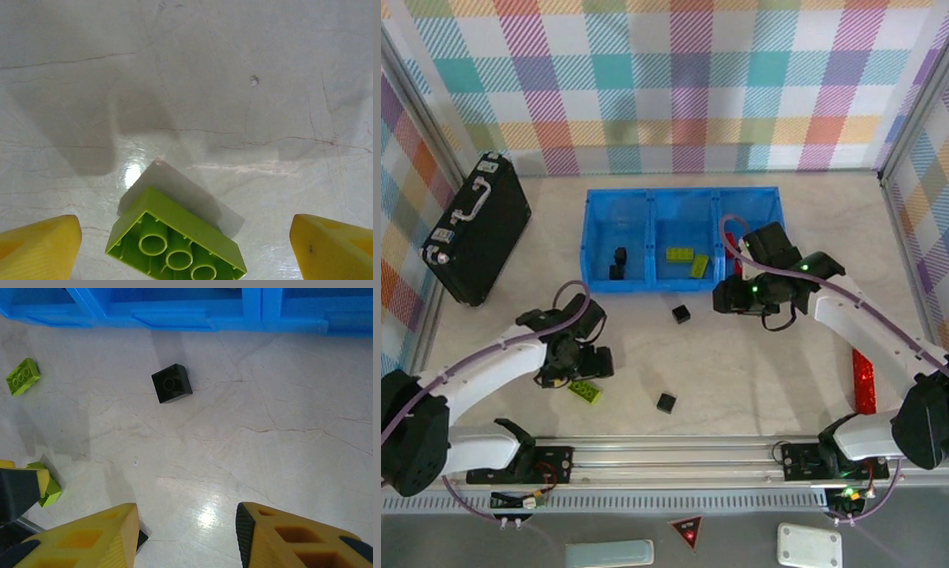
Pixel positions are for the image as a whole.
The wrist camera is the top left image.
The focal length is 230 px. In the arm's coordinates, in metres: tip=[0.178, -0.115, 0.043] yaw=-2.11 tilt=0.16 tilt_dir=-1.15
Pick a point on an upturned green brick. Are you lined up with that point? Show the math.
Upturned green brick: pixel (175, 239)
Spot straight below the gripper: (179, 189)
Error right in the picture ~ -0.004 m
Error up in the picture ~ -0.019 m
Picture right, in the arm's axes = (cos(yaw), sin(yaw)) = (cos(-2.11), sin(-2.11)) = (-0.513, -0.858)
Picture up, in the arm's axes = (-sin(yaw), cos(yaw)) = (0.858, -0.513)
Move = error right * picture right + error up * picture up = -0.004 * (-0.513, -0.858) + (-0.019) * (0.858, -0.513) = (-0.014, 0.013) m
Target = tip + move = (0.178, -0.115) + (-0.014, 0.013) = (0.164, -0.102) m
Length of the move = sqrt((-0.014)**2 + 0.013**2) = 0.019 m
Lined up (within 0.02 m)? 0.019 < 0.02, so yes
